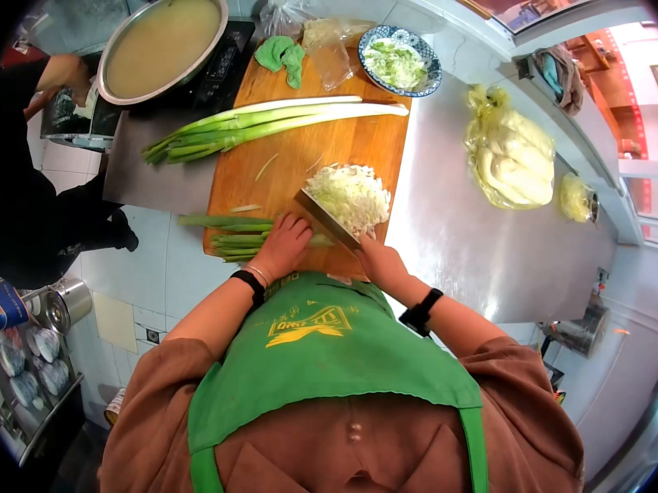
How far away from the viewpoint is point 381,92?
1.787 feet

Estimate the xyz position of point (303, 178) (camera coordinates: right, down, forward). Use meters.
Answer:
(-0.059, -0.156, 0.562)

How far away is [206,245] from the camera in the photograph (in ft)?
1.773

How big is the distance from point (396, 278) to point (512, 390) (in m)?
0.285

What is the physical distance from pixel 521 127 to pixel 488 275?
51.5 cm

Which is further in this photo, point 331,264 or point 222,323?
point 331,264

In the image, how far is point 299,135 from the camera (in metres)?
0.543

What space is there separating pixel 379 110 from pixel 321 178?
8.59 inches

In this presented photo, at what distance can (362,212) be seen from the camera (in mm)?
577

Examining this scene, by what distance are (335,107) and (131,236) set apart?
4.381 feet

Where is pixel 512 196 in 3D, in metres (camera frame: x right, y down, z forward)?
(0.596, -0.165, 0.655)

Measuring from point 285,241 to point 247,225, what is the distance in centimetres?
10.6

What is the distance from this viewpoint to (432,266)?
71.0 cm

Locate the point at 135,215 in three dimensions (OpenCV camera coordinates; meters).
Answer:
(-1.124, -0.180, 1.147)

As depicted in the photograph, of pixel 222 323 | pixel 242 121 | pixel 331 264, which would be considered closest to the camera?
pixel 222 323

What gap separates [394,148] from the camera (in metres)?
0.582

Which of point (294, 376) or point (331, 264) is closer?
point (294, 376)

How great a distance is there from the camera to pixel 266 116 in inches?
19.56

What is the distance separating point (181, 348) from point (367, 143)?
558mm

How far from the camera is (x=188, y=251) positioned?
1273mm

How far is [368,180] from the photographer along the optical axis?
56.8cm

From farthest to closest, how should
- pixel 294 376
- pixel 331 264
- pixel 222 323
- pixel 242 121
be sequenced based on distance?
pixel 331 264 → pixel 242 121 → pixel 222 323 → pixel 294 376
